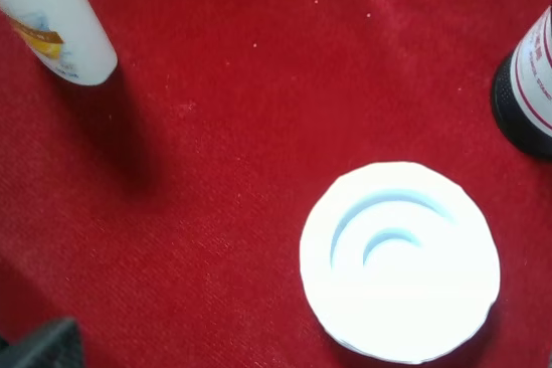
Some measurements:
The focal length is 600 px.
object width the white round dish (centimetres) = 10
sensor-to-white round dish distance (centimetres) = 33
